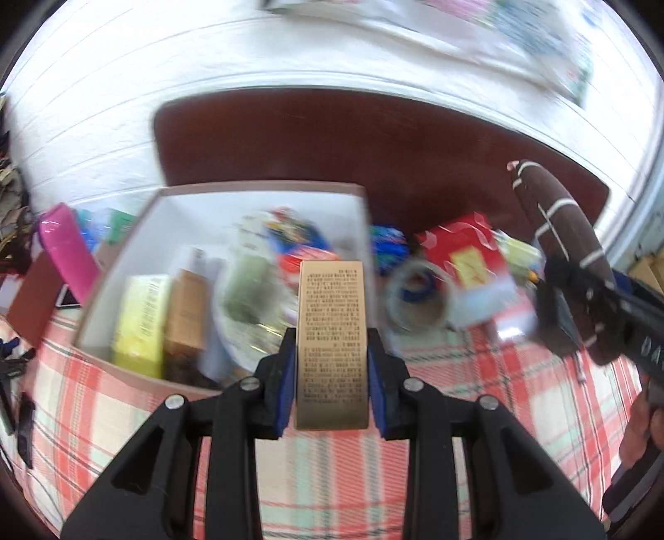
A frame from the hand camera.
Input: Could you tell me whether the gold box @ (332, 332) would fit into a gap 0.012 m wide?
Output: Nope.
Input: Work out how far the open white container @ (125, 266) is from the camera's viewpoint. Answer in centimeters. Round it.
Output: Approximately 23 cm.
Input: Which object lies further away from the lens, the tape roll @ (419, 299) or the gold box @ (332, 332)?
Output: The tape roll sits farther back.
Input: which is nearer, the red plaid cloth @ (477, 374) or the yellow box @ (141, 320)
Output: The yellow box, by the look of it.
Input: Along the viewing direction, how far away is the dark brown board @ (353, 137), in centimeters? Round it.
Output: The camera is 29 cm from the dark brown board @ (353, 137).
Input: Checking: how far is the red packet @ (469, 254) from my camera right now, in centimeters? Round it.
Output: I'd estimate 30 cm.
